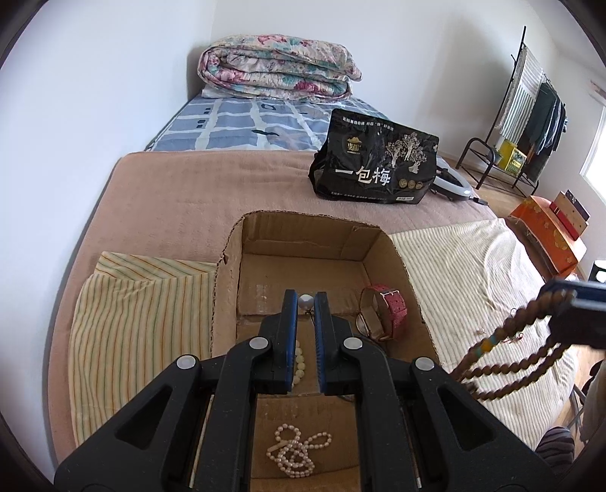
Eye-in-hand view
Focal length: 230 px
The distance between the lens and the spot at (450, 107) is 1517 mm.
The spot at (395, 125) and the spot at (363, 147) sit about 72 mm from each other.
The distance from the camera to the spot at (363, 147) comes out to 349 mm.
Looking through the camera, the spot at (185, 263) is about 240 mm away.
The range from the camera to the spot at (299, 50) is 743 mm.
